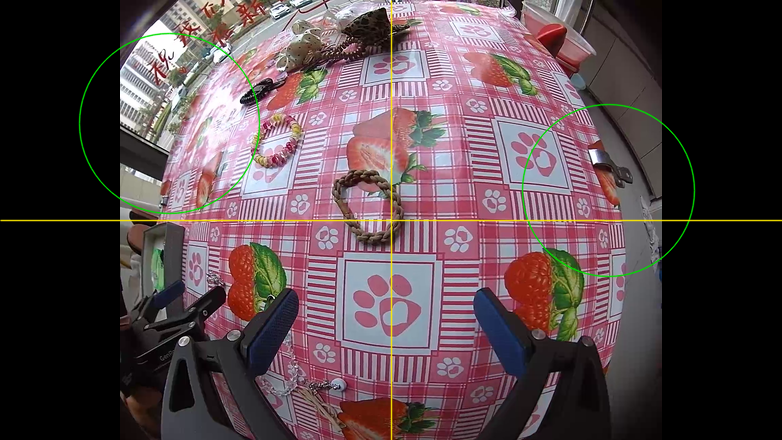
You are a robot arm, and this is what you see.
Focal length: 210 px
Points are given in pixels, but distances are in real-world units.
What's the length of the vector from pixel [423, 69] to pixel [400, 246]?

19.2 centimetres.

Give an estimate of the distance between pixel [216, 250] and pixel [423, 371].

24.2 centimetres.

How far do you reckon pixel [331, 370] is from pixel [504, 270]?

15.4 centimetres.

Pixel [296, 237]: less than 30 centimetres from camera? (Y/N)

Y.

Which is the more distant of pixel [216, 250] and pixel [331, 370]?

Pixel [216, 250].

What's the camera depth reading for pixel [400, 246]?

14.5 centimetres.

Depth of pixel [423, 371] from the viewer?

12.5 centimetres.

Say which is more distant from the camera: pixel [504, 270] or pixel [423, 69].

Pixel [423, 69].

